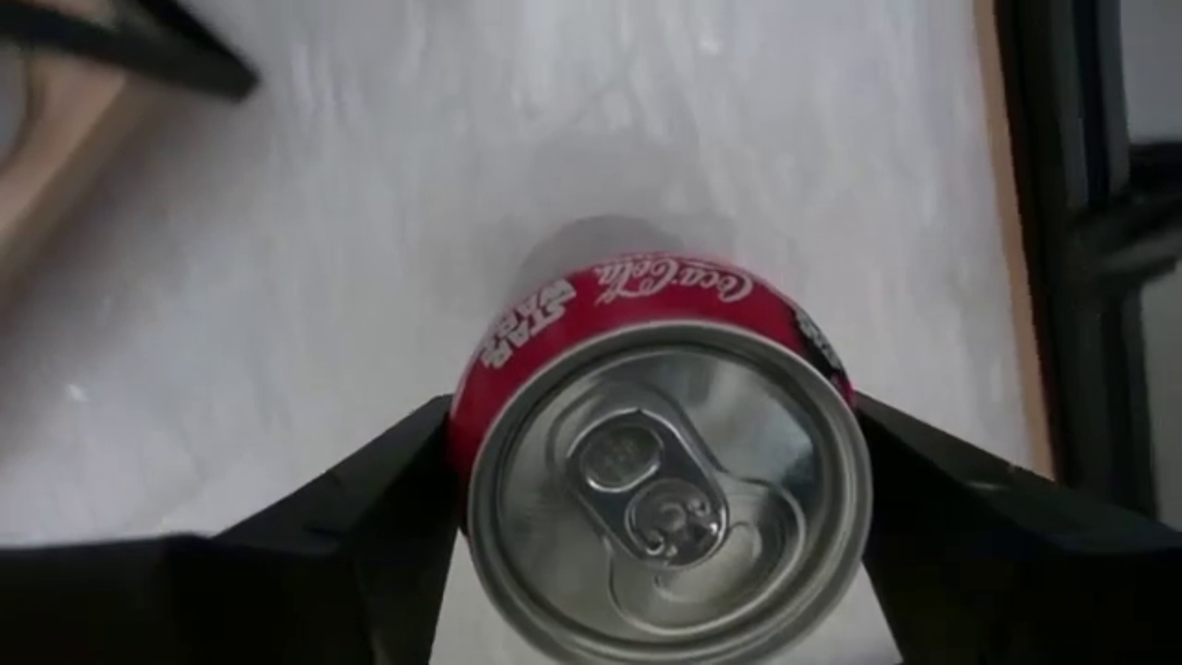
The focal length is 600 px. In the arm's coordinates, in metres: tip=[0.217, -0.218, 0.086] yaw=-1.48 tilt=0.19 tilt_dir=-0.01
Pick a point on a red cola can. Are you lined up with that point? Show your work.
Red cola can: at (660, 470)
Where the gripper would land: (648, 434)
Error right in the image ≈ -0.002 m
Error up in the image ≈ 0.004 m
Image right, in the arm's axes = (cos(yaw), sin(yaw)) = (cos(-1.48), sin(-1.48)) = (0.091, -0.996)
Image up, in the arm's axes = (-sin(yaw), cos(yaw)) = (0.996, 0.091)
Move = error right × image right + error up × image up = -0.002 × (0.091, -0.996) + 0.004 × (0.996, 0.091) = (0.004, 0.002) m
New position = tip + move = (0.217, -0.218) + (0.004, 0.002) = (0.221, -0.216) m
Distance to move = √(0.004² + 0.002²) = 0.004 m
Lined up (within 0.02 m)? 0.004 < 0.02, so yes
